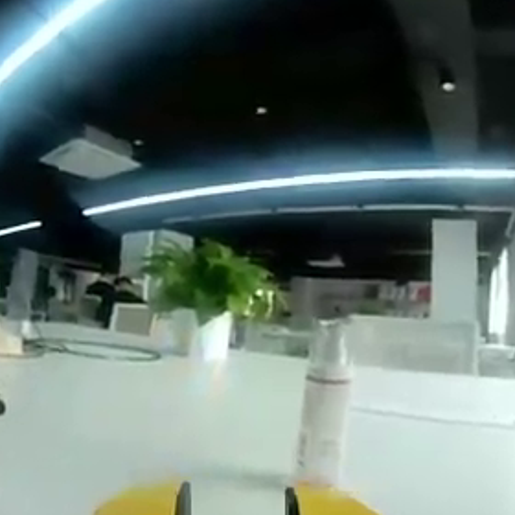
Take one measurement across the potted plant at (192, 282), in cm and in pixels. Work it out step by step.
Actual size ≈ 27.0 cm
Edge pixels: (156, 249), (230, 317)
Size in the image = √((230 - 156)² + (317 - 249)²) = 100 px
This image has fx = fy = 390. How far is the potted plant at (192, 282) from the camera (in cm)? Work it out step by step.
Distance = focal length · actual size / size in the image = 390 · 27.0 / 100 = 105.3 cm
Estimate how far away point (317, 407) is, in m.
0.265
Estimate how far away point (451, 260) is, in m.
4.971
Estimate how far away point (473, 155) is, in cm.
322.7
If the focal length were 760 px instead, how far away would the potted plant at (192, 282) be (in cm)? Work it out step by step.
Distance = focal length · actual size / size in the image = 760 · 27.0 / 100 = 205.2 cm
